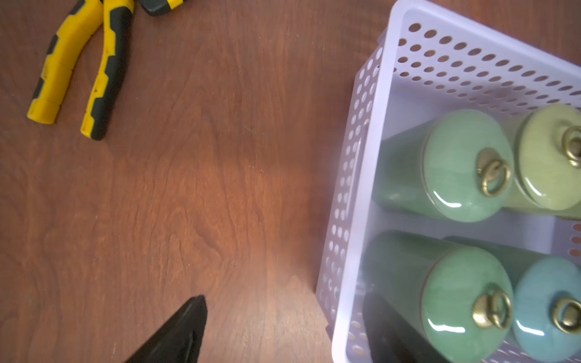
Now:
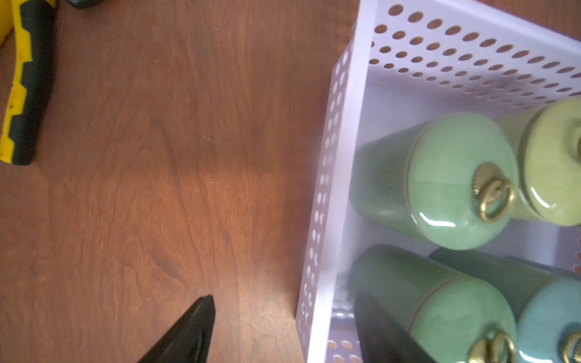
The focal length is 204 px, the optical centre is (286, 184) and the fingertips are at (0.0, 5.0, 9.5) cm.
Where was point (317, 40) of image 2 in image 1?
[343, 51]
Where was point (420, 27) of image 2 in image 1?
[434, 42]
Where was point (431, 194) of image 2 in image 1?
[443, 172]
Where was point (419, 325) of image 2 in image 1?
[428, 291]
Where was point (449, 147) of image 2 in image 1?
[458, 135]
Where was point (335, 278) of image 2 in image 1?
[361, 248]
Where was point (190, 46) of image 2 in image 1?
[238, 51]
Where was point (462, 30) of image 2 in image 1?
[467, 46]
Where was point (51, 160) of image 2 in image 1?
[117, 138]
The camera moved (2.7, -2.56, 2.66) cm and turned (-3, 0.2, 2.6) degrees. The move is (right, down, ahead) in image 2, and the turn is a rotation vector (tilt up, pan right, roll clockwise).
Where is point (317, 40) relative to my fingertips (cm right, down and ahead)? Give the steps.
Match in image 1: (343, 51)
Lens distortion: small
Without the rotation = (343, 51) rotated by (3, -0.2, -2.6) degrees = (338, 33)
Disparity in x = 338 - 317 = 21 px
Pixels from centre = 338 - 286 = 52 px
Depth = (focal length * move right - pixels from centre * move ahead) / disparity = (204 * 2.7 - 52 * 2.66) / 21 = (550.8 - 138.32) / 21 = 412.48 / 21 = 19.6 cm
Right of the camera: about 3.0 cm
Down from the camera: about -13.0 cm
From the fingertips = (right, down, depth) - fingertips = (3.0, -13.0, 19.6) - (0.0, 5.0, 9.5) = (3.0, -18.0, 10.1) cm
Between the fingers? no
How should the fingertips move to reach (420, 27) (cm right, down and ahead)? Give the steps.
Match in image 1: (434, 42)
Lens distortion: small
Without the rotation = (434, 42) rotated by (3, -0.2, -2.6) degrees = (432, 19)
Disparity in x = 432 - 420 = 12 px
Pixels from centre = 432 - 286 = 146 px
Depth = (focal length * move right - pixels from centre * move ahead) / disparity = (204 * 2.7 - 146 * 2.66) / 12 = (550.8 - 388.36) / 12 = 162.44 / 12 = 13.5 cm
Right of the camera: about 8.9 cm
Down from the camera: about -9.8 cm
From the fingertips = (right, down, depth) - fingertips = (8.9, -9.8, 13.5) - (0.0, 5.0, 9.5) = (8.9, -14.8, 4.0) cm
Between the fingers? no
